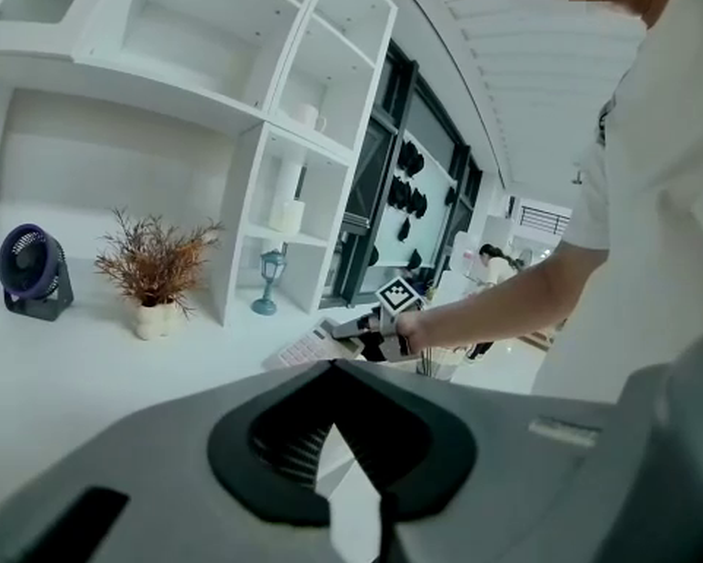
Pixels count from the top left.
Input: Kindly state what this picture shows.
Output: The picture shows a gripper's view of a white desk and shelves holding several items, with a person's arm extending from the right.
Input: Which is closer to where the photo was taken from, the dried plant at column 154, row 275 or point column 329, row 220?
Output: That's the dried plant at column 154, row 275.
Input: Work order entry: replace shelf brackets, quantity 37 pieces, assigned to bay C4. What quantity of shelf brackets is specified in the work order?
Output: 37 pieces
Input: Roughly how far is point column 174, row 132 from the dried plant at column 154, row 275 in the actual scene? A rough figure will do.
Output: Estimated: 45 cm.
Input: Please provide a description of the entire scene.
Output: The photo shows a bright indoor space with a white surface and white shelving, seen from just behind a dark gripper. A fan, a plant in a pale pot and a lantern-shaped ornament stand along the surface, and a person in a light-coloured top reaches in from the right with a device in hand. Another person is visible in the background, beyond dark-framed windows.
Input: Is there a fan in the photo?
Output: Yes, there is.
